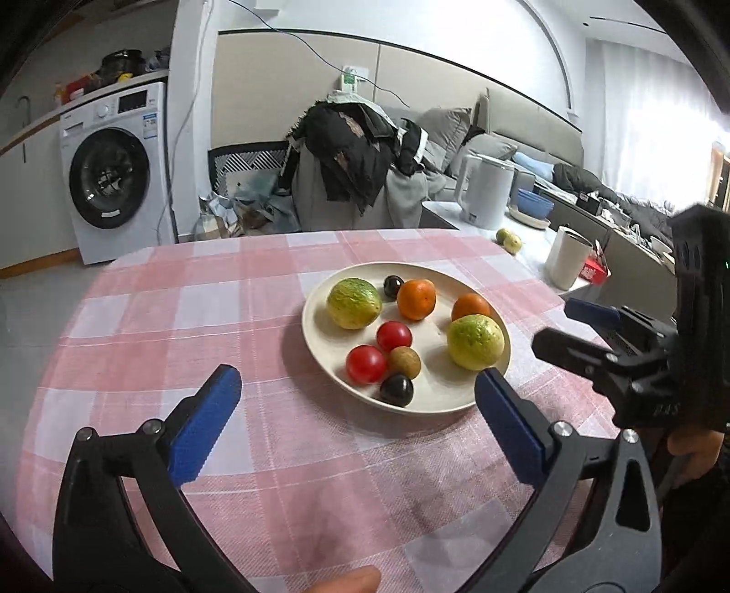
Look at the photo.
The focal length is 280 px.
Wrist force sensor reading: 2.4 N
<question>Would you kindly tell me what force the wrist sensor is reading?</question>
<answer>The wrist force sensor is reading 2.4 N.</answer>
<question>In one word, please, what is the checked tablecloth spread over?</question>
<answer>Table</answer>
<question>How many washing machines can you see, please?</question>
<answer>Just one.</answer>
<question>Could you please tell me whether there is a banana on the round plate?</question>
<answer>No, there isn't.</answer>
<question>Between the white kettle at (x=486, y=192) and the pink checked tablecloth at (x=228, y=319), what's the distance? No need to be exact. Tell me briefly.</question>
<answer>Somewhere around 79 centimeters.</answer>
